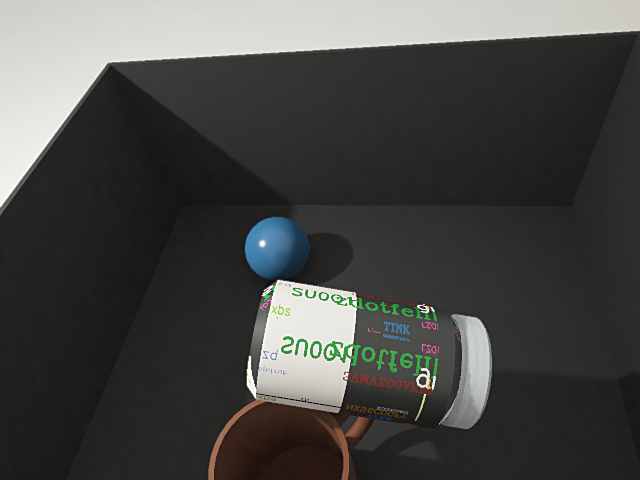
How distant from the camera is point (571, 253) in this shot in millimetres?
414

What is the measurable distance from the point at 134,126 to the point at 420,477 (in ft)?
1.20

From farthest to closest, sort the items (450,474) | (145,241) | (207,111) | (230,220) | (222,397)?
(230,220) > (145,241) > (207,111) > (222,397) > (450,474)

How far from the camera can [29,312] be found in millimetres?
314

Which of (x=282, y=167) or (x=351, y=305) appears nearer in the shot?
(x=351, y=305)

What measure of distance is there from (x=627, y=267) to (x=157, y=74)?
0.38m

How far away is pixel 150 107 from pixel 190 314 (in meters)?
0.19

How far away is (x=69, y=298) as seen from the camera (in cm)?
35.1

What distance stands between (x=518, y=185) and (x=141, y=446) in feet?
1.26

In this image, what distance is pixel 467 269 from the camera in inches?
16.45

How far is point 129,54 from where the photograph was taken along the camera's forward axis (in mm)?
767

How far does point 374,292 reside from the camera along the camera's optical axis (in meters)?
0.42

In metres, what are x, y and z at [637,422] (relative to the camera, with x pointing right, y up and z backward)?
(0.206, -0.118, -0.311)

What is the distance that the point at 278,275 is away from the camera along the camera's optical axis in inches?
16.10

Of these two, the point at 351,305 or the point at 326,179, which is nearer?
the point at 351,305

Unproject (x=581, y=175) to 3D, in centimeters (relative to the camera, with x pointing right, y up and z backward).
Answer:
(22.8, 5.6, -41.7)

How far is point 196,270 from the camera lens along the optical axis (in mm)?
459
